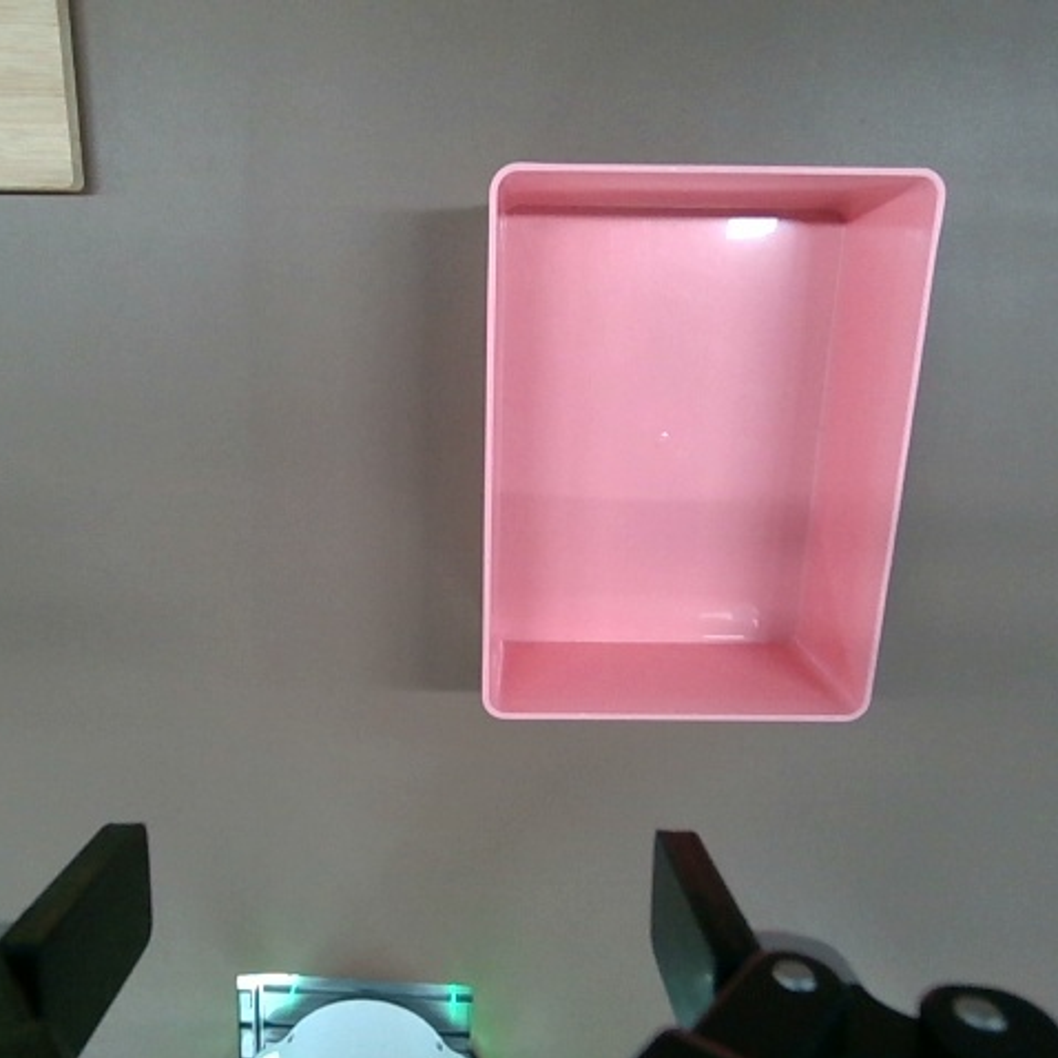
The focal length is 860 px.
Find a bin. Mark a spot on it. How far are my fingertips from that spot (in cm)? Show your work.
Where the fingertips would meet: at (409, 846), depth ≈ 16.4 cm
Bin: at (682, 441), depth ≈ 58.2 cm
Forward = object depth − fingertip depth = 58.2 − 16.4 = 41.8 cm
Right of the fingertips ≈ 15.8 cm
Down from the fingertips ≈ -12.3 cm
Straight-line distance = √(forward² + right² + down²) = √(41.8² + 15.8² + (-12.3)²) = 46.3 cm
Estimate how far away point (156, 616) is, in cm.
62.1
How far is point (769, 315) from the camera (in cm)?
56.0
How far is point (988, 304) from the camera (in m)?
0.557
